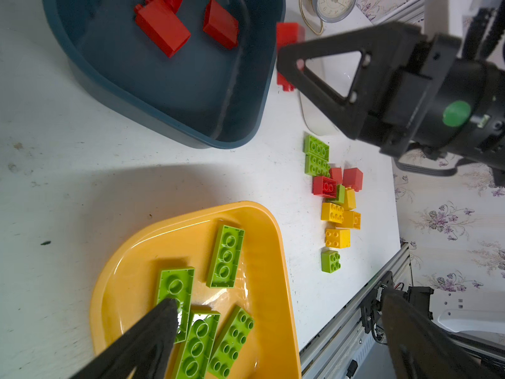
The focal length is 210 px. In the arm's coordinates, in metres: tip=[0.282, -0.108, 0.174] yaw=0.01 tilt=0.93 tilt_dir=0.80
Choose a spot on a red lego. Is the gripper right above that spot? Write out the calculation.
Red lego: pixel (220, 25)
Spot straight below the gripper: (167, 260)
Error right in the image ~ 0.037 m
Error up in the image ~ 0.255 m
Image right, in the arm's axes = (cos(yaw), sin(yaw)) = (cos(0.01), sin(0.01)) = (1.000, 0.010)
Image up, in the arm's axes = (-sin(yaw), cos(yaw)) = (-0.010, 1.000)
Move = error right * image right + error up * image up = 0.037 * (1.000, 0.010) + 0.255 * (-0.010, 1.000) = (0.034, 0.255) m
Goal = tip + move = (0.282, -0.108) + (0.034, 0.255) = (0.316, 0.147) m
Distance to move = sqrt(0.034**2 + 0.255**2) = 0.257 m
Lined up (within 0.02 m)? 0.257 >= 0.02, so no
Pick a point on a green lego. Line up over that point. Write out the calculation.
Green lego: pixel (228, 242)
Spot straight below the gripper: (167, 260)
Error right in the image ~ 0.065 m
Error up in the image ~ 0.012 m
Image right, in the arm's axes = (cos(yaw), sin(yaw)) = (cos(0.01), sin(0.01)) = (1.000, 0.010)
Image up, in the arm's axes = (-sin(yaw), cos(yaw)) = (-0.010, 1.000)
Move = error right * image right + error up * image up = 0.065 * (1.000, 0.010) + 0.012 * (-0.010, 1.000) = (0.065, 0.013) m
Goal = tip + move = (0.282, -0.108) + (0.065, 0.013) = (0.347, -0.095) m
Distance to move = sqrt(0.065**2 + 0.013**2) = 0.066 m
Already lined up (within 0.02 m)? 0.066 >= 0.02, so no
